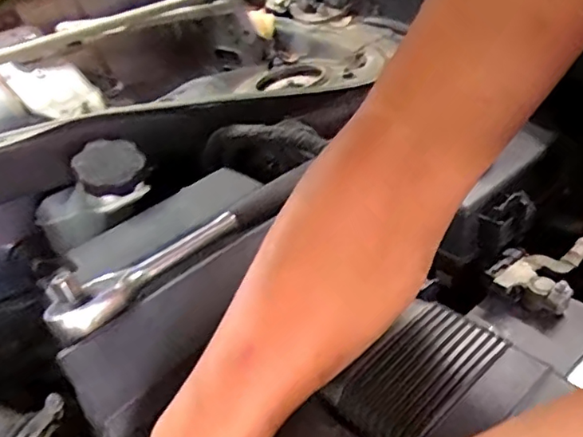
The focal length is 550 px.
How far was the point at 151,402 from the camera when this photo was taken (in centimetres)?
33.7

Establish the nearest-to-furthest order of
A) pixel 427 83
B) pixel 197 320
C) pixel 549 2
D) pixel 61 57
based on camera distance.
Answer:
1. pixel 549 2
2. pixel 427 83
3. pixel 197 320
4. pixel 61 57

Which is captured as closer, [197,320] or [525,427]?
[525,427]

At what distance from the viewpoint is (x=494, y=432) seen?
0.20 metres

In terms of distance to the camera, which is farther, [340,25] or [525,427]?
[340,25]

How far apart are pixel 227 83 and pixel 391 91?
42.8 cm

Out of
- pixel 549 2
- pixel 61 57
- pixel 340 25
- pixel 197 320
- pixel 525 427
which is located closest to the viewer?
pixel 525 427

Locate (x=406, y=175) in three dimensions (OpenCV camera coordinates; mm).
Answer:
(62, -23, 295)

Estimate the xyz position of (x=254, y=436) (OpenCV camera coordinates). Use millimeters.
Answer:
(-19, 116, 287)

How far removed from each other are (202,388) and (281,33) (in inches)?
22.13

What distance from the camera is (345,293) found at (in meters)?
0.30

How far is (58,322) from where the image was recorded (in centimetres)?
34.6

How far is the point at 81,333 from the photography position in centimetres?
35.2

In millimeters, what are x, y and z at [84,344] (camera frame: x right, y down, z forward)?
(-130, 79, 342)

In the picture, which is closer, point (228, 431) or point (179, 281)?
point (228, 431)

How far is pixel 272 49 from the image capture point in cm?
75.2

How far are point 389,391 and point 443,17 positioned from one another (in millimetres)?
212

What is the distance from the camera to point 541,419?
0.19 m

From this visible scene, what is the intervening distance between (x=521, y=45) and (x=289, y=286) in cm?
17.1

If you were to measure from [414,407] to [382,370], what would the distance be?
0.098ft

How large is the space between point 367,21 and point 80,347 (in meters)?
0.58

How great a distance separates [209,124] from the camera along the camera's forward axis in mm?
584

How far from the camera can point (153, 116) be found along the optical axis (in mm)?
550
